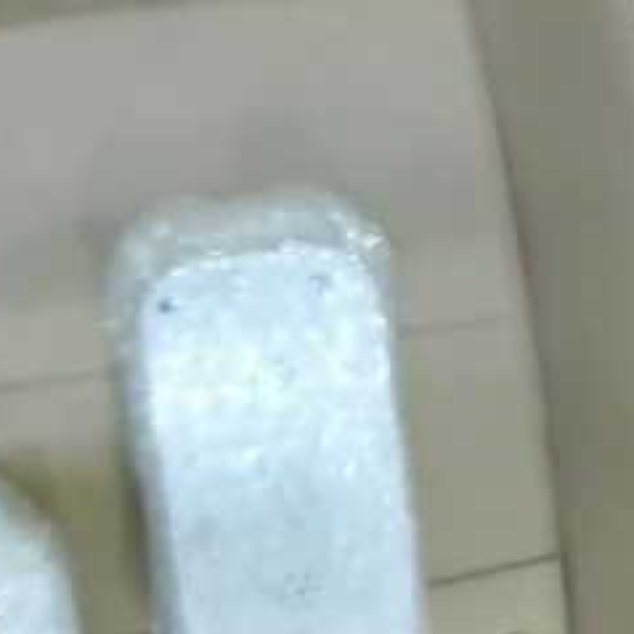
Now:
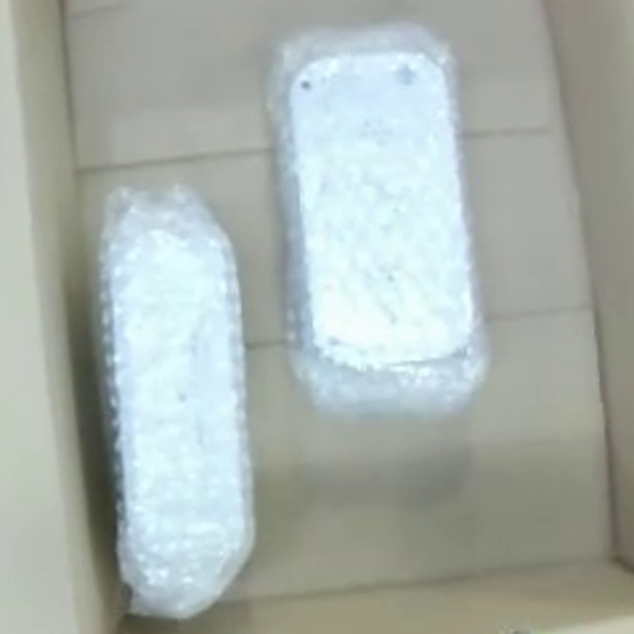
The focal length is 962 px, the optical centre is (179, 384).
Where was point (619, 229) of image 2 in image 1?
[613, 475]
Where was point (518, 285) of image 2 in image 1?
[463, 534]
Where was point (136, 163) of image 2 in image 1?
out of view
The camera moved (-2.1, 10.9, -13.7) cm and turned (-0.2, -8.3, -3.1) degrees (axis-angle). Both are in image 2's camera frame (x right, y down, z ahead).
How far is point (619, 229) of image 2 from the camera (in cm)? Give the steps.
Same point in image 1: (613, 475)
Lens distortion: too large to triangulate
Estimated depth ~ 40.6 cm
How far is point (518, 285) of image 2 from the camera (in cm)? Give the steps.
Same point in image 1: (463, 534)
Lens distortion: too large to triangulate
Estimated depth ~ 45.2 cm
